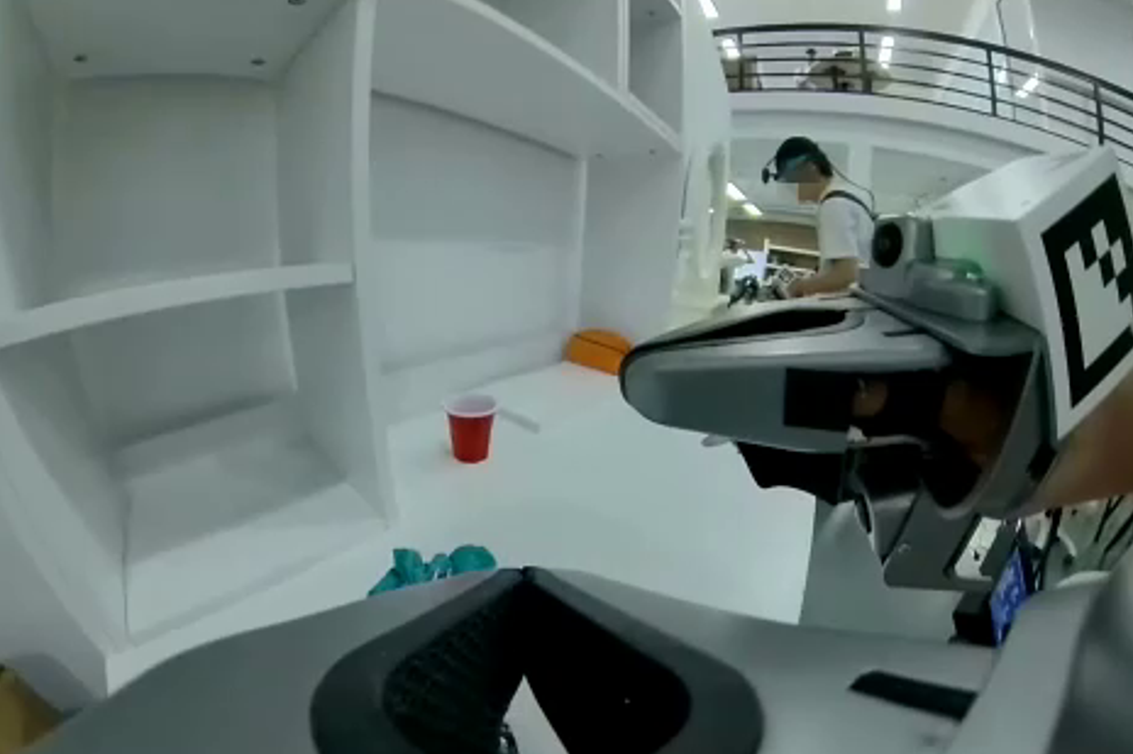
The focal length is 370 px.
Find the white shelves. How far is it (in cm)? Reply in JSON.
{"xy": [233, 286], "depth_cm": 20.2}
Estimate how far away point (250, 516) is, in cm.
33.7
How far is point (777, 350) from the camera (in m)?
0.094
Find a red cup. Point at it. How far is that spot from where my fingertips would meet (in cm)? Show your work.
Where the fingertips would meet: at (550, 559), depth ≈ 11.0 cm
Red cup: at (472, 425), depth ≈ 46.0 cm
Forward = object depth − fingertip depth = 46.0 − 11.0 = 35.0 cm
Right of the fingertips ≈ -7.4 cm
Down from the fingertips ≈ -0.9 cm
Total distance = √(forward² + right² + down²) = √(35.0² + (-7.4)² + (-0.9)²) = 35.8 cm
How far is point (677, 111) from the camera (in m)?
0.630
